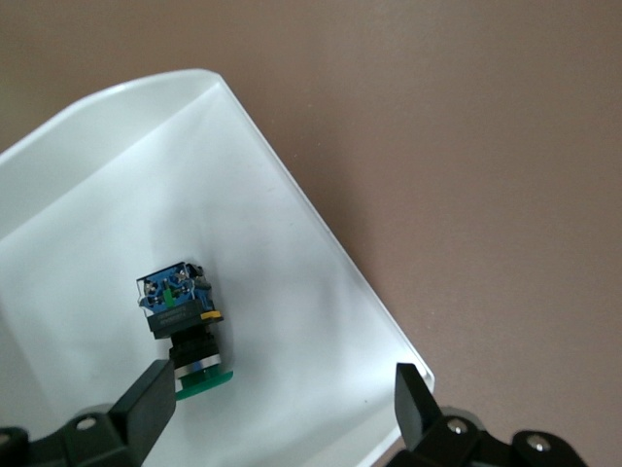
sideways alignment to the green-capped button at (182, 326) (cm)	7 left
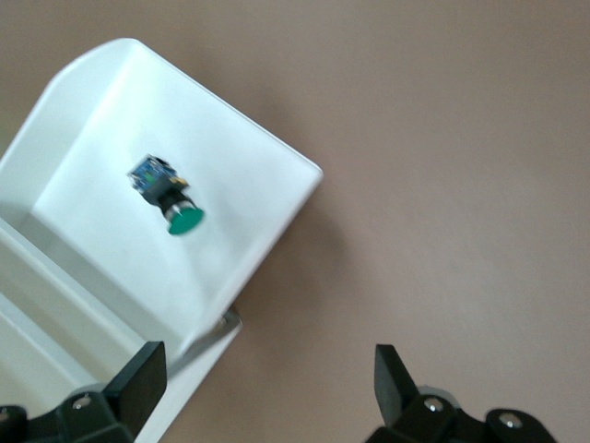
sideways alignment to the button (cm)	11 left
